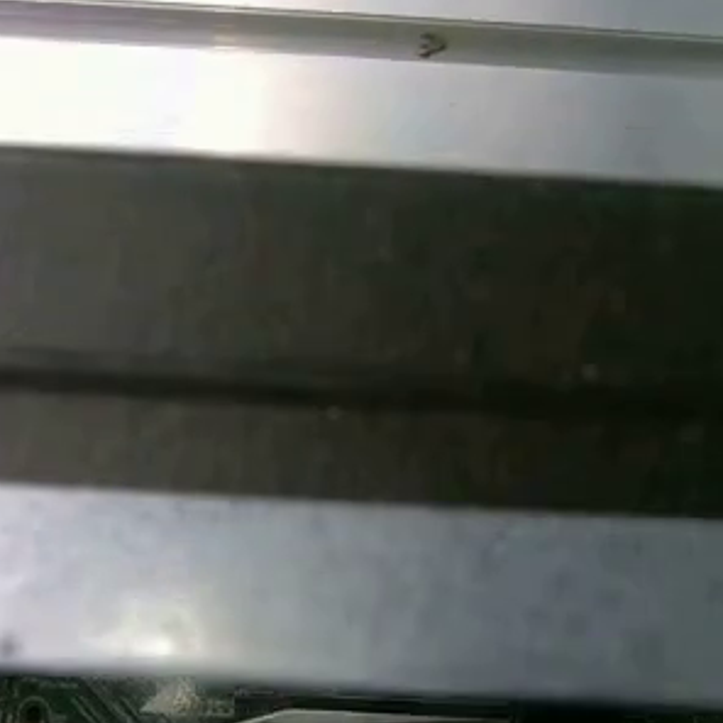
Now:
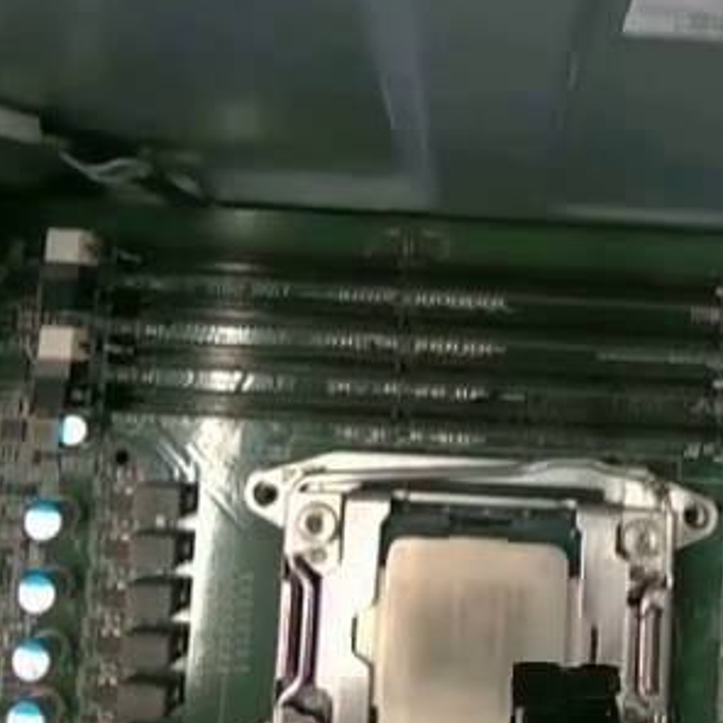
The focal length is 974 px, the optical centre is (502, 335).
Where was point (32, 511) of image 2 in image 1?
out of view
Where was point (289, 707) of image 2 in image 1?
out of view
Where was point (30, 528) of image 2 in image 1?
out of view
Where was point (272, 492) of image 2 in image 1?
out of view
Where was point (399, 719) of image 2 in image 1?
out of view
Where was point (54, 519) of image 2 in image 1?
out of view
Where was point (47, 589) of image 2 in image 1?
out of view
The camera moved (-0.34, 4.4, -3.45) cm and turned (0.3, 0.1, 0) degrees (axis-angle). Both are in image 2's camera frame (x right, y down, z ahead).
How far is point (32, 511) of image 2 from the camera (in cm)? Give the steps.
In image 1: out of view, so can't triangulate
Depth by eye: about 20.1 cm
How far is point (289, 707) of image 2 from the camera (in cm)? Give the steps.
In image 1: out of view, so can't triangulate
Depth by eye: about 20.2 cm
